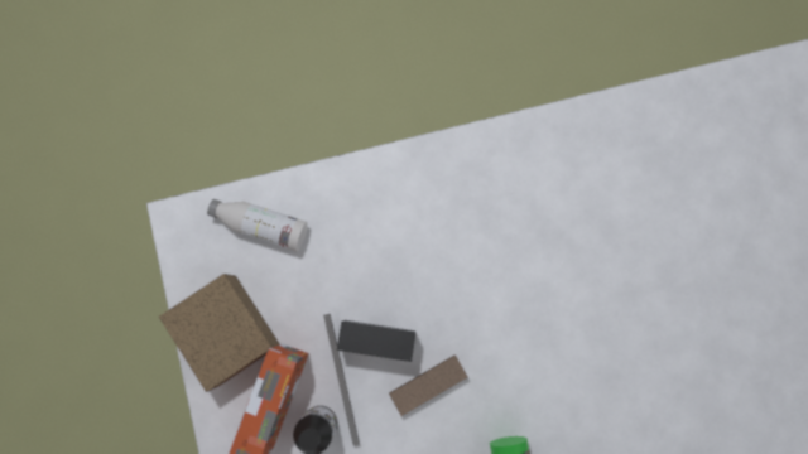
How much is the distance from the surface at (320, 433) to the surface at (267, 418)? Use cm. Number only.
8
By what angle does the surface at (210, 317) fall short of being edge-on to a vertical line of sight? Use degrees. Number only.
90
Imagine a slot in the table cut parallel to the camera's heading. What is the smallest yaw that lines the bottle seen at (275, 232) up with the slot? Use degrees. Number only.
74
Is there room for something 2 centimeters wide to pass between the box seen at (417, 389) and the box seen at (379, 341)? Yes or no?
Yes
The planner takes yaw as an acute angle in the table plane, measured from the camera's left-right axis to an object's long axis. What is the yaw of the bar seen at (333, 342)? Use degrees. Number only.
76
